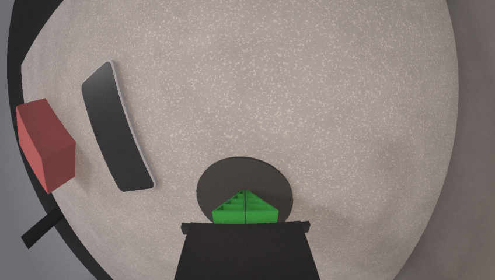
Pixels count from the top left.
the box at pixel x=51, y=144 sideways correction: left 29.3 centimeters
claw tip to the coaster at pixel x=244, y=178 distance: 2.1 centimeters
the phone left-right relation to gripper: left
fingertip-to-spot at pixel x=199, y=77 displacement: left 3.9 centimeters / up 11.4 centimeters / forward 1.5 centimeters
